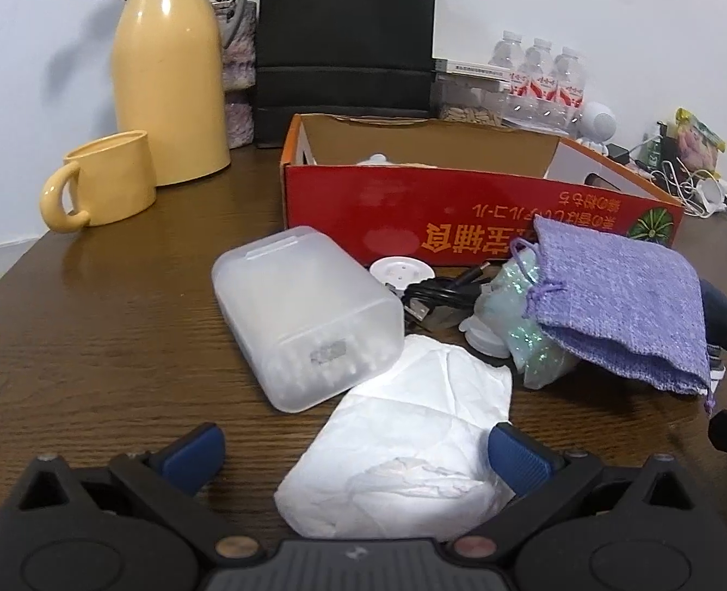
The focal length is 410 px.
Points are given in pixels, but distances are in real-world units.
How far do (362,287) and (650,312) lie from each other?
131mm

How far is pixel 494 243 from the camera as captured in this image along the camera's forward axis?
268 millimetres

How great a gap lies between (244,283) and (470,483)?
0.402 ft

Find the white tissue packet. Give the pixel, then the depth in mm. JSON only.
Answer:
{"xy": [401, 463], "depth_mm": 126}

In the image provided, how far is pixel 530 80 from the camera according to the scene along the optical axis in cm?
60.2

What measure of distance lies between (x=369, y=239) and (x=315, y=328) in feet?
0.389

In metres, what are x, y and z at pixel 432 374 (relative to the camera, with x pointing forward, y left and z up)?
(0.167, -0.029, -0.033)

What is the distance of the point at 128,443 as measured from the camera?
14.5 cm

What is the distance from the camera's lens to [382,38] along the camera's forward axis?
0.504 m

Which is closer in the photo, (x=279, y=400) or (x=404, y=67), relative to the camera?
(x=279, y=400)

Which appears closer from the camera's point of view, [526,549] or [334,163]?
[526,549]

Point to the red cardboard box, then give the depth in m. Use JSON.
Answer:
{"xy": [466, 213], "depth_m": 0.252}

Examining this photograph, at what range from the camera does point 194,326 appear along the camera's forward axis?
21.5cm

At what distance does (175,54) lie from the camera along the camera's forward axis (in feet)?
1.163

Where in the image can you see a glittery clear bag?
(521, 332)

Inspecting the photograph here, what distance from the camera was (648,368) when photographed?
5.42 inches

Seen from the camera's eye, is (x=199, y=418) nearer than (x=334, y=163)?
Yes

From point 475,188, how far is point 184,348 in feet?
0.642

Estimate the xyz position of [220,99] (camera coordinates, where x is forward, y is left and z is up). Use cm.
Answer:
(43.6, 17.3, 24.5)

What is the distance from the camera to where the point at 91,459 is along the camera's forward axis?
0.443 feet
